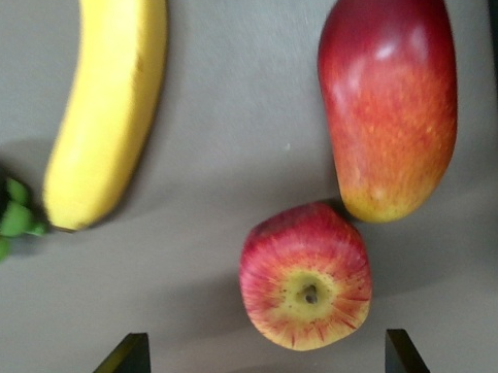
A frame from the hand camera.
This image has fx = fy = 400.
Pulling a string tight with the banana as the anchor and the apple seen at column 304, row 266 as the far end, which way does it stretch in the image, left or right?
1) left
2) right
Answer: 2
Pushing the banana from its right side in the image, would it travel toward the middle or the edge of the photo?
1) the edge
2) the middle
Answer: 1
